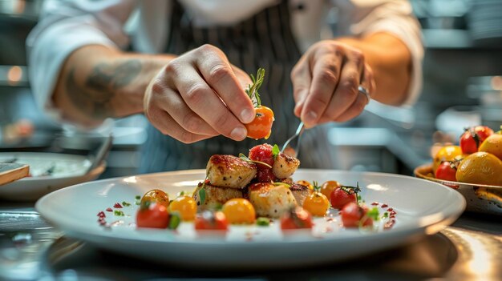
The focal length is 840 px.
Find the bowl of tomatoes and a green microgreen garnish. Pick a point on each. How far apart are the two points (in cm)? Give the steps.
Bowl of tomatoes: pixel (471, 169), depth ≈ 67.7 cm
Green microgreen garnish: pixel (256, 87), depth ≈ 68.5 cm
Difference across the image ≈ 18.5 cm
Depth difference = 68.5 - 67.7 = 0.8 cm
Distance = sqrt(difference across the image^2 + depth difference^2) = sqrt(18.5^2 + 0.8^2) = 18.5 cm
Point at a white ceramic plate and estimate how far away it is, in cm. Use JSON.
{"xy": [237, 243], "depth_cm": 50.5}
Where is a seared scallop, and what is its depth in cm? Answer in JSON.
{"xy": [230, 171], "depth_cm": 66.8}
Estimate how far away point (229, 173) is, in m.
0.668
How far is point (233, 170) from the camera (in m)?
0.670
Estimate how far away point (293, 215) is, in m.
0.584
